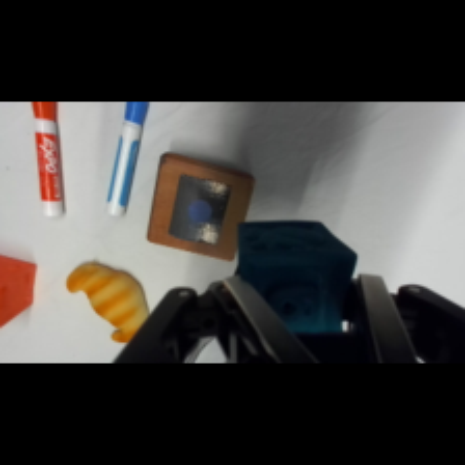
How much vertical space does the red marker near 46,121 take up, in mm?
16 millimeters.
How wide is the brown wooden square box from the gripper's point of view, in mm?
88 millimeters.
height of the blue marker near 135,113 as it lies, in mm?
16 millimeters.
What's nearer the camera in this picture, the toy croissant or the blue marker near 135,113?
The blue marker.
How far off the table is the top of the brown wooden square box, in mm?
38 millimeters.
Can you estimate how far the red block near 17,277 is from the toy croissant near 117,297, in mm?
106 millimeters.
